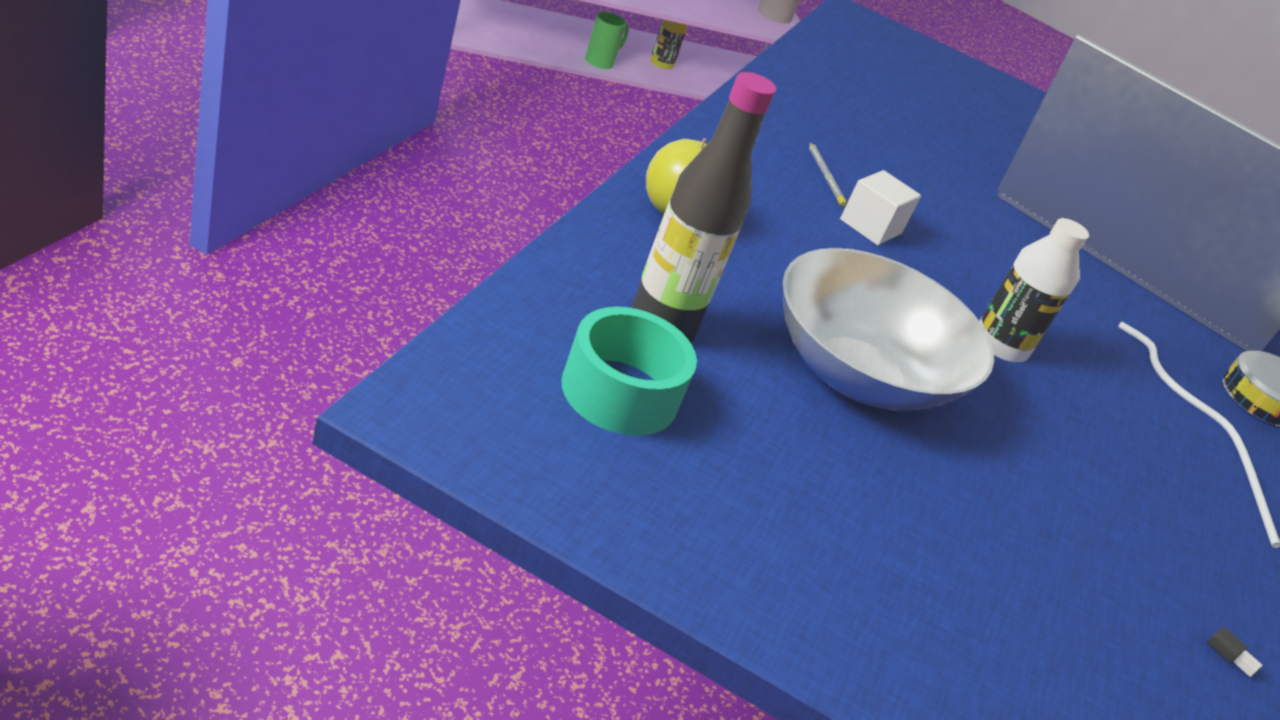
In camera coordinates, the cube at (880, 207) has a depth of 1.2 m.
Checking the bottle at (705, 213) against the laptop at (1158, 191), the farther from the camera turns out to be the laptop.
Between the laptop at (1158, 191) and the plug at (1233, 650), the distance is 0.6 m.
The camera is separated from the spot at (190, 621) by 1.4 m.
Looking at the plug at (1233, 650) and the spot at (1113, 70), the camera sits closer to the plug at (1233, 650).
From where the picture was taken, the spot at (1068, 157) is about 1.3 m away.
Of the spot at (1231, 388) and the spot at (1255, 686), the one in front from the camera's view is the spot at (1255, 686).
